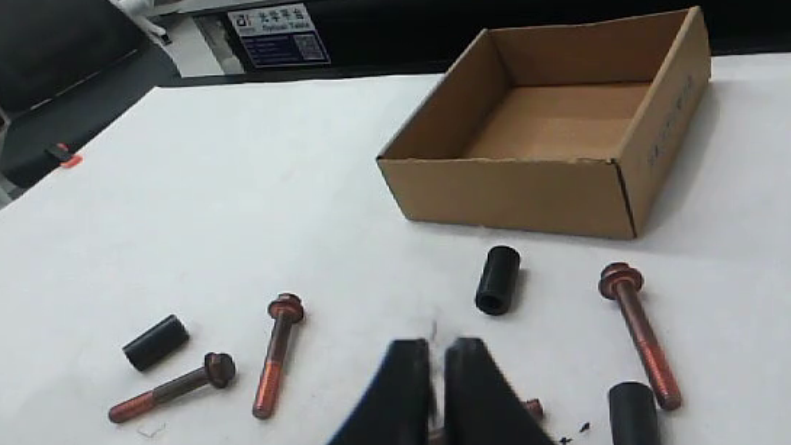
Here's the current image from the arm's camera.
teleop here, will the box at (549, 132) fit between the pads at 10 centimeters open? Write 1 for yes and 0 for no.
0
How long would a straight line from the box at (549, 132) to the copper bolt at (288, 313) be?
20.3 centimeters.
